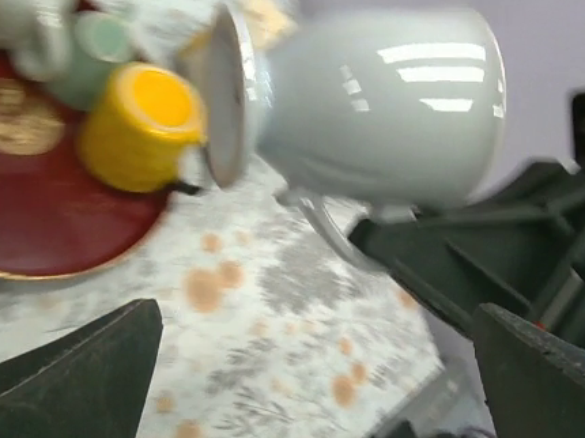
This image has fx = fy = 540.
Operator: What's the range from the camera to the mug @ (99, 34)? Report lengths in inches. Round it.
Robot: ~18 in
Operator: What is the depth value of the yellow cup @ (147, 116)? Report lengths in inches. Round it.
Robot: ~17 in
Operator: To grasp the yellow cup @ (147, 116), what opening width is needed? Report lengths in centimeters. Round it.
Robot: ~8 cm
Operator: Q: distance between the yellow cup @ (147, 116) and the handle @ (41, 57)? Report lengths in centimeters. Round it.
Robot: ~11 cm
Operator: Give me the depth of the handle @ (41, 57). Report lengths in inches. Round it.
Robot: ~17 in
